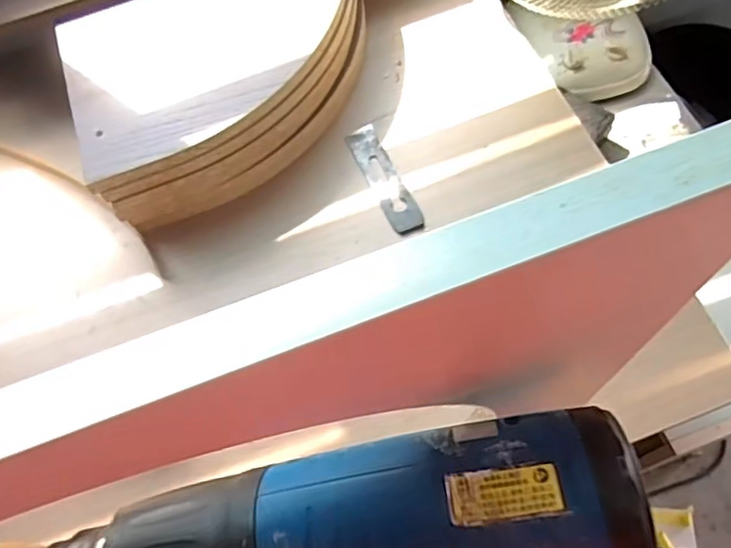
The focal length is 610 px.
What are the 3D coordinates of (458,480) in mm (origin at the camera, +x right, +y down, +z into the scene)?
(35, 78, 232)

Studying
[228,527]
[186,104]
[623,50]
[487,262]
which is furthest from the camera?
[623,50]

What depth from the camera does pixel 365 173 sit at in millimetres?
746

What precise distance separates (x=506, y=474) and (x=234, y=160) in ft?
1.79

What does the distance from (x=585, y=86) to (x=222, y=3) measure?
1.852 ft

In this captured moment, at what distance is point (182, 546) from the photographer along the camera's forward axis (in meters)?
0.25

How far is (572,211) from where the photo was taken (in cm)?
16.1

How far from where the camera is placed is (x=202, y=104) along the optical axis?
689 mm

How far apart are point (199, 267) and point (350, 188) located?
7.93 inches

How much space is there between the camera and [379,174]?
0.74 metres

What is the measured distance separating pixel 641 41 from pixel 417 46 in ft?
1.39

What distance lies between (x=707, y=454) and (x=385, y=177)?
1.04 meters

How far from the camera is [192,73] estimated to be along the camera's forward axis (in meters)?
0.74

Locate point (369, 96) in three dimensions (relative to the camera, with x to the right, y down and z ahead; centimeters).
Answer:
(0.5, -23.0, 79.7)

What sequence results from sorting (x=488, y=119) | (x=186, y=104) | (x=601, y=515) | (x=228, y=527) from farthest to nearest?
1. (x=488, y=119)
2. (x=186, y=104)
3. (x=228, y=527)
4. (x=601, y=515)

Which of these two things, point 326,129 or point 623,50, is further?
point 623,50

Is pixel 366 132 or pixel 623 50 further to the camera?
pixel 623 50

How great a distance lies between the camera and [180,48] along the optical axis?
0.76m

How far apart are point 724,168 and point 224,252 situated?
624 millimetres

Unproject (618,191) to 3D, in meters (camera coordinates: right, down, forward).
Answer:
(0.067, -0.022, 0.161)

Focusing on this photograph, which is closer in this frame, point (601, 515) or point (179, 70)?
point (601, 515)

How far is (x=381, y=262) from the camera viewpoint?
0.16 m

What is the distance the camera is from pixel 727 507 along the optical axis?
4.061 feet
